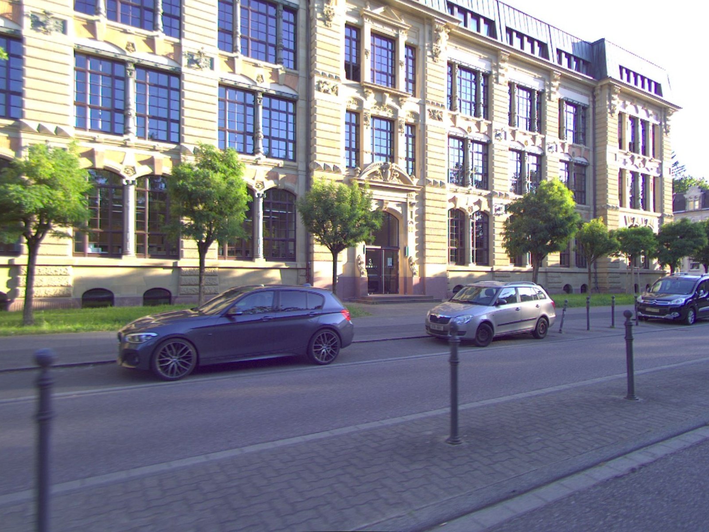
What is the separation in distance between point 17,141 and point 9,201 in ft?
24.0

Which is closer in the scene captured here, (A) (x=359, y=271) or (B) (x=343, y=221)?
(B) (x=343, y=221)

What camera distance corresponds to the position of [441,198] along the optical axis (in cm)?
2649

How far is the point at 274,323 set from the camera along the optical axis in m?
7.77

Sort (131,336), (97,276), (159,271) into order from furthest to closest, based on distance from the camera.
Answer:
(159,271) > (97,276) > (131,336)

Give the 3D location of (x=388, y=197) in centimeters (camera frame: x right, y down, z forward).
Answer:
(195, -371, 2476)

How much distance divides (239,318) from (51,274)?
13367 mm

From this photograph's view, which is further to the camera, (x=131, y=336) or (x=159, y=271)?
(x=159, y=271)

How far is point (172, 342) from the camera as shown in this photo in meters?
7.06

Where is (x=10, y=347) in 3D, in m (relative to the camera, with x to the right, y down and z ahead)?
(-6.90, 1.58, 8.74)

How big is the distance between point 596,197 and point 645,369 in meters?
32.7

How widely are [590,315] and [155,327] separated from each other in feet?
50.6

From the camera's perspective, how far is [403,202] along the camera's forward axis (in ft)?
82.7

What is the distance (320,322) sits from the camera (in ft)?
27.1

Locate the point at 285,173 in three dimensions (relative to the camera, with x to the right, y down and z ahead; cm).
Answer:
(-349, -448, 2199)

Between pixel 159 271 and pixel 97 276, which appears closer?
pixel 97 276

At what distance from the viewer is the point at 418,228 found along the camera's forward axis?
25797 millimetres

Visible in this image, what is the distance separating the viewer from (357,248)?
2339cm

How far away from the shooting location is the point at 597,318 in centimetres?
1583

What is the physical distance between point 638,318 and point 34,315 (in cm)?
2023

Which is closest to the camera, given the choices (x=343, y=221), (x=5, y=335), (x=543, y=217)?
(x=5, y=335)

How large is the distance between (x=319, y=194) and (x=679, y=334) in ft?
40.0

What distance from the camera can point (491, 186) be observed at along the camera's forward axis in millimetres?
29588
